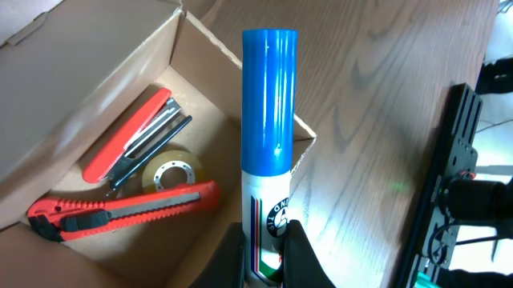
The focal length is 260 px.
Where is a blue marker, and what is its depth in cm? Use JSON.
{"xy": [269, 44], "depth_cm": 6.7}
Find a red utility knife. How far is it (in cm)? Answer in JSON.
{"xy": [65, 220], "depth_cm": 20.1}
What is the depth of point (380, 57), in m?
0.39
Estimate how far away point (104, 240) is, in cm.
22.6
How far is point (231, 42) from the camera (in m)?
0.29
